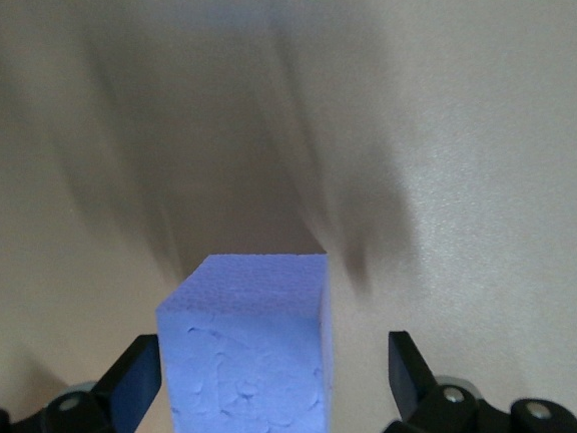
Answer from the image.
The sideways correction needed to align the end effector with the purple block at column 248, row 345 is 0.7 cm left.
The distance from the camera to the purple block at column 248, row 345 is 13.2 cm.
